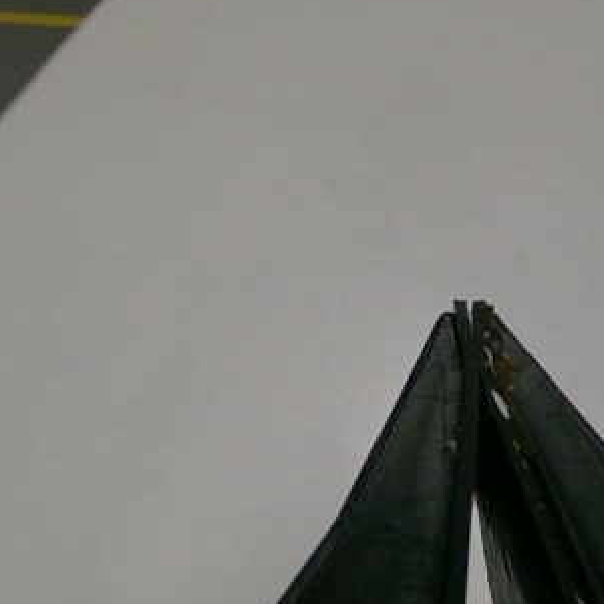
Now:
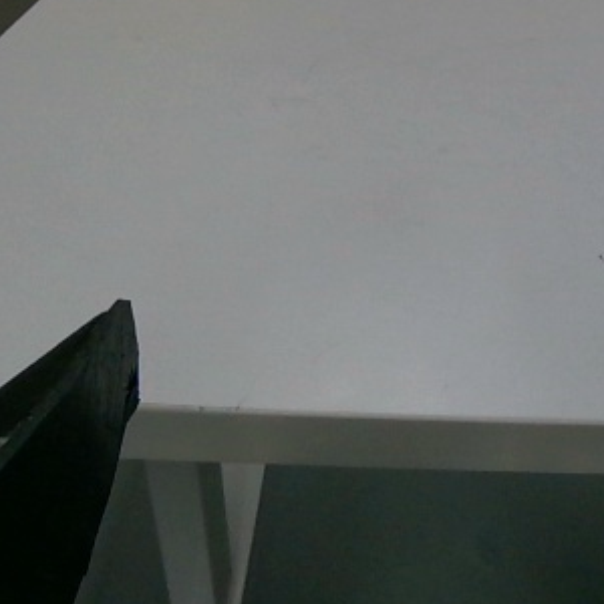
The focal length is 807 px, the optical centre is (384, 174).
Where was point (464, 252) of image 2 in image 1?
hidden
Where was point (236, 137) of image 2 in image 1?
[289, 230]
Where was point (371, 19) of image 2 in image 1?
[434, 63]
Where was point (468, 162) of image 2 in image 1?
[549, 271]
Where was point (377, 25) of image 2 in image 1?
[441, 71]
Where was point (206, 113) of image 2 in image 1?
[255, 194]
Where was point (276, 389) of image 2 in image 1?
out of view
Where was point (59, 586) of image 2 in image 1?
on the gripper
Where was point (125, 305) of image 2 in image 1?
on the gripper
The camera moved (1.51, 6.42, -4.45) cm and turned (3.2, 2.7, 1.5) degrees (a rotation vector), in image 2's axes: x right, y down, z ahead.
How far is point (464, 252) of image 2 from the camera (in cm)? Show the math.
Match in image 1: hidden, so can't triangulate
Estimated depth ≈ 32.1 cm
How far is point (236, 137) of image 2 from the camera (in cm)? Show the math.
Match in image 1: (289, 230)
Lens distortion: small
Without the rotation = (289, 230) rotated by (-3.2, -2.7, -1.5) degrees = (252, 279)
Parallax in y = 279 − 137 = 142 px
Pixels from centre = 279 − 174 = 105 px
Depth = (focal length × move down − pixels from centre × move ahead) ÷ parallax = (807 × 6.42 − 105 × (-4.45)) ÷ 142 = (5180.94 − (-467.25)) ÷ 142 = 5648.19 ÷ 142 = 39.8 cm
